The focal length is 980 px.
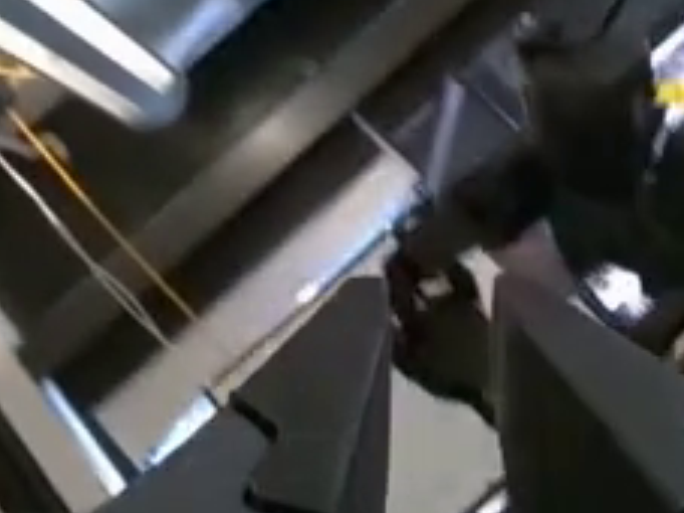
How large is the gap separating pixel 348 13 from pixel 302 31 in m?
0.182

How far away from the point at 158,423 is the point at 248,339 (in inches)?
18.31

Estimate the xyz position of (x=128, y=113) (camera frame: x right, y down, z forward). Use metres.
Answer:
(-0.672, -0.453, 3.054)

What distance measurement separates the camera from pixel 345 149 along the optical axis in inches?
142.00

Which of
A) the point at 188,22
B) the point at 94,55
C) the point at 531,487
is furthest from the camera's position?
the point at 188,22

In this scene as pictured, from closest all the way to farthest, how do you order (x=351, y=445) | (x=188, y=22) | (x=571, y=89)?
(x=351, y=445), (x=571, y=89), (x=188, y=22)

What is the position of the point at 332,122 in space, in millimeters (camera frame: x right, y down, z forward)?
(-32, -494, 3554)

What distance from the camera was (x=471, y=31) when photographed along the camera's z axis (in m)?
3.580

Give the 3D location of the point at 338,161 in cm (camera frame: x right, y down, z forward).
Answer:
(-1.0, -35.6, 361.0)

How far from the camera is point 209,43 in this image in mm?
3475

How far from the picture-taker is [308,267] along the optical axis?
3.628 meters

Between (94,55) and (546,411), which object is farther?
(94,55)

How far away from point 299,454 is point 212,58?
3.703m

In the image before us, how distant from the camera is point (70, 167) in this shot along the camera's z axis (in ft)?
12.327

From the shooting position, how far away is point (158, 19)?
3150 millimetres

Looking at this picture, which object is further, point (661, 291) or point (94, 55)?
point (94, 55)

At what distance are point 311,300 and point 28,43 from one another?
1.580 metres

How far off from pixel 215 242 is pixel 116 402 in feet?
2.317

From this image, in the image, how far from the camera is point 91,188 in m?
3.738

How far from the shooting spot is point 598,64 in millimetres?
506

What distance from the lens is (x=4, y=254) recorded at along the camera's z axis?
149.69 inches

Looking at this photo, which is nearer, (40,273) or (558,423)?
(558,423)

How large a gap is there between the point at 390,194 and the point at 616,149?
3.069 meters
